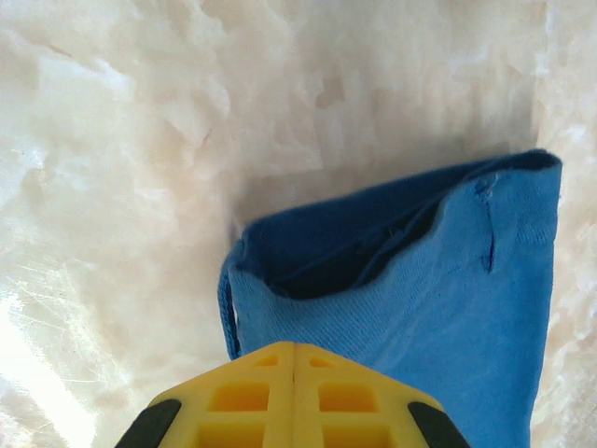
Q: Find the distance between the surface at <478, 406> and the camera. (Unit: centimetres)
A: 24.5 centimetres
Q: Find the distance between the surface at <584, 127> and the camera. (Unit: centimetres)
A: 21.5 centimetres
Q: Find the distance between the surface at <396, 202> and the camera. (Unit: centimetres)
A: 17.0 centimetres
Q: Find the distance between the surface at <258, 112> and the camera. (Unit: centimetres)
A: 13.7 centimetres
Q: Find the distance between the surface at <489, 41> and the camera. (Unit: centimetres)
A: 16.6 centimetres
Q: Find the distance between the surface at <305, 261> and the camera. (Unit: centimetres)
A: 16.0 centimetres
